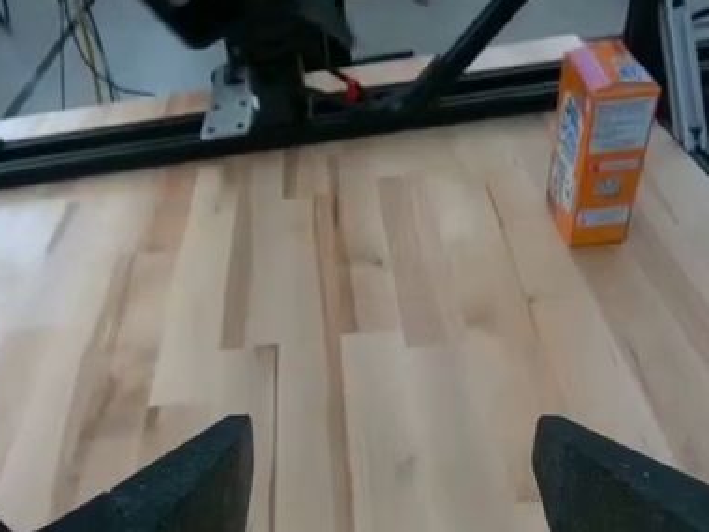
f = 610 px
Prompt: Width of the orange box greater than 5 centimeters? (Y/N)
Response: Y

